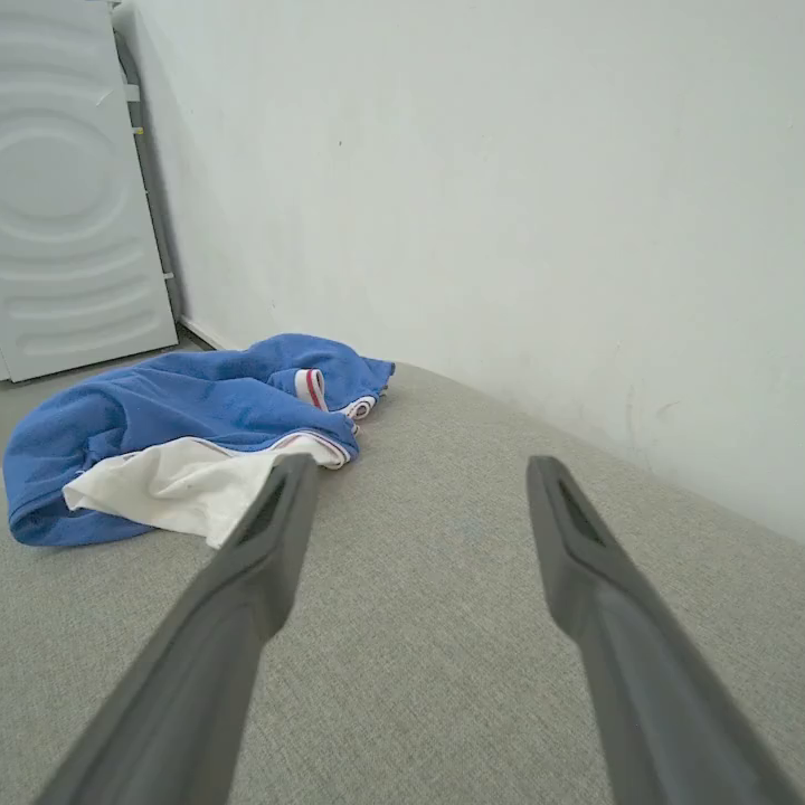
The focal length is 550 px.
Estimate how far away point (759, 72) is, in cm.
37.4
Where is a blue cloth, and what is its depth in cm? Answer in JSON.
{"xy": [210, 395], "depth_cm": 45.9}
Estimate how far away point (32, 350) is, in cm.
137.6
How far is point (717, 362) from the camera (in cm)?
46.5
